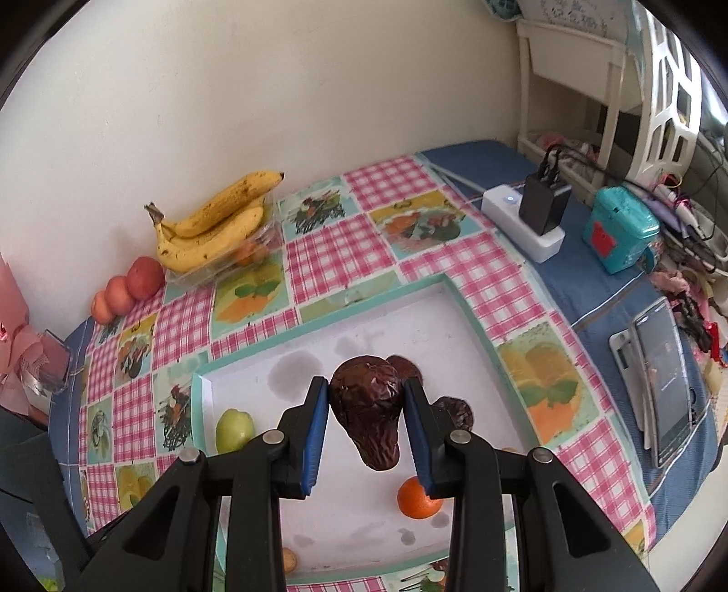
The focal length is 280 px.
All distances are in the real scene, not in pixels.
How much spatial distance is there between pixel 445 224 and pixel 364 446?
0.930ft

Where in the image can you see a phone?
(667, 383)

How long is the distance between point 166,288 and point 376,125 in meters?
0.454

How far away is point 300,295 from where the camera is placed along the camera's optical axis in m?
0.307

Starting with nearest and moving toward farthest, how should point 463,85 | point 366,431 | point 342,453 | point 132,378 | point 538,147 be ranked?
point 366,431
point 342,453
point 132,378
point 463,85
point 538,147

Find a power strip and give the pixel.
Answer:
(503, 209)

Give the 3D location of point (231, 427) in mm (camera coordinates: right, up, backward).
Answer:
(-115, -101, -212)

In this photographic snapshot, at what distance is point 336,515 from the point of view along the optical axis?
0.187m

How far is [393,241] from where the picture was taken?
0.319m

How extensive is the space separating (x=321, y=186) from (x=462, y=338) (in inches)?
13.24

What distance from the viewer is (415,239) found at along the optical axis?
0.311m

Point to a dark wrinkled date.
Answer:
[369,417]

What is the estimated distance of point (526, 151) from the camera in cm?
41.4

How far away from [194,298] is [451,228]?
368mm

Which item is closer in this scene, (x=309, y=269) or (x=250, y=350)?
(x=250, y=350)

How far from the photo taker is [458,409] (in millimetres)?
186

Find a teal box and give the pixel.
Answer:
(621, 235)

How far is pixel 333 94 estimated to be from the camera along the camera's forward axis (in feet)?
1.074

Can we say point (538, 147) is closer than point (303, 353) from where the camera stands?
No

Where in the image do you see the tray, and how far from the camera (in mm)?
[469,314], 233 mm

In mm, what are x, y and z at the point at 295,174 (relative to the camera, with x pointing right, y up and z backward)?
(-112, 231, -417)

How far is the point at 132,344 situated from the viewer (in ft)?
1.128
